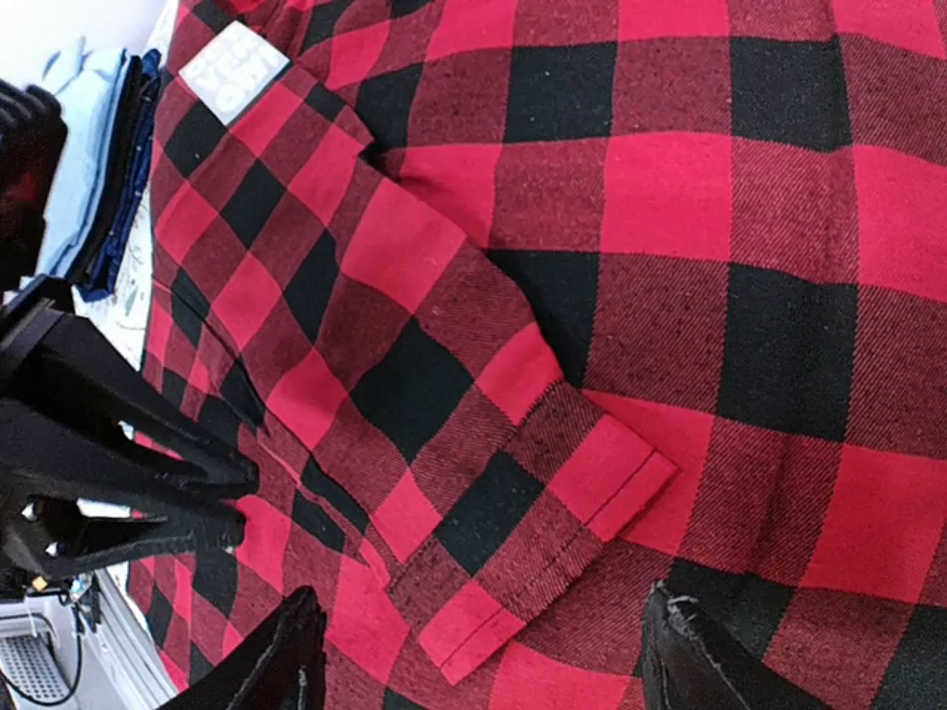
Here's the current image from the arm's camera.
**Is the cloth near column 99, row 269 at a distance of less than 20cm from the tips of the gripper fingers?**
Nope

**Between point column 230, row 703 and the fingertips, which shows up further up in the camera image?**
The fingertips

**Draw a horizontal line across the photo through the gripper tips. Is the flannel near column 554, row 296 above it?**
Yep

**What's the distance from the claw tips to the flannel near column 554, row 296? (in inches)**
3.7

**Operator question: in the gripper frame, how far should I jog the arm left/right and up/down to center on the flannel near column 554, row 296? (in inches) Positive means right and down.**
[0.9, -1.5]

